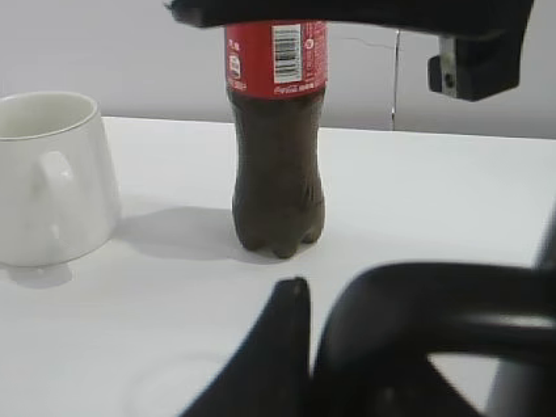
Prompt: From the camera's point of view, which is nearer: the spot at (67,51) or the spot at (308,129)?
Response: The spot at (308,129).

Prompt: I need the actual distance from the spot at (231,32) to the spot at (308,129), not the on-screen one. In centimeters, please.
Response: About 7.4 centimeters.

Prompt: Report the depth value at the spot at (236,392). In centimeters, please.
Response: About 8.2 centimeters.

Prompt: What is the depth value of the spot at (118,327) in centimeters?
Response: About 36.8 centimeters.

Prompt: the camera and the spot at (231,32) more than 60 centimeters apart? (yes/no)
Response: No.

